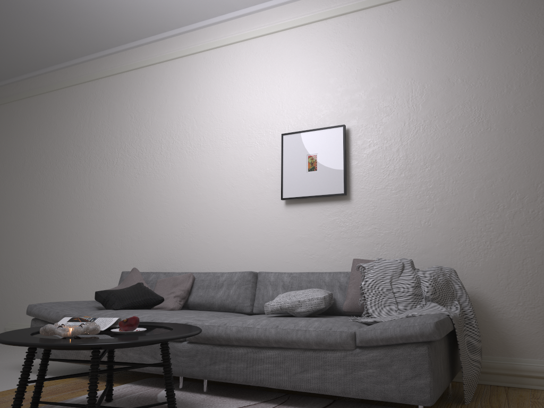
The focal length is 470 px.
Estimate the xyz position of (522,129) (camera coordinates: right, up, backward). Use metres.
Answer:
(1.60, 0.51, -3.25)

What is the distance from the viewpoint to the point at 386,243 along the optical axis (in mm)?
3567

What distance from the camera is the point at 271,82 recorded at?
4.25 meters

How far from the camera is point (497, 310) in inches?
125

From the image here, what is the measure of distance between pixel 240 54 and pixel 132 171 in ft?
5.40

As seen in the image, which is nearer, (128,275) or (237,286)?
(237,286)

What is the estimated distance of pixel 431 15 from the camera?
3.65m

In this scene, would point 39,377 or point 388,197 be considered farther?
point 388,197

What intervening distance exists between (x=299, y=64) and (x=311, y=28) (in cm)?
33

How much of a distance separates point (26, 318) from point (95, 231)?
1.39m

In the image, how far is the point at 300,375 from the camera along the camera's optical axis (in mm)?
2507

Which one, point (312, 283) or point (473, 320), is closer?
point (473, 320)

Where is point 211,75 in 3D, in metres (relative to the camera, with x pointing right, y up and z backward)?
(-0.78, 1.26, -4.58)

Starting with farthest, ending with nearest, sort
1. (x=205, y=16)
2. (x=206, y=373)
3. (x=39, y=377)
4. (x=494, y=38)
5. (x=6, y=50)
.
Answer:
1. (x=6, y=50)
2. (x=205, y=16)
3. (x=494, y=38)
4. (x=206, y=373)
5. (x=39, y=377)

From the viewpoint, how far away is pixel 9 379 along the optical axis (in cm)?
331

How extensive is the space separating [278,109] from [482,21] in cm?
175

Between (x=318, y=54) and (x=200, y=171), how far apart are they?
5.01 feet

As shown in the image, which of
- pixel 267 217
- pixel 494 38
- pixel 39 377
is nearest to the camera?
pixel 39 377

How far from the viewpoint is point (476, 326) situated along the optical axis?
9.53 feet

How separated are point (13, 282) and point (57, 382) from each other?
2.89 meters

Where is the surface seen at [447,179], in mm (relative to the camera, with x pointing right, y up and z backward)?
(1139, 184, -3430)

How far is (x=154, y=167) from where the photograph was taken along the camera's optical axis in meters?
4.74

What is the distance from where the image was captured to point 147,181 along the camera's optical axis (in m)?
4.76
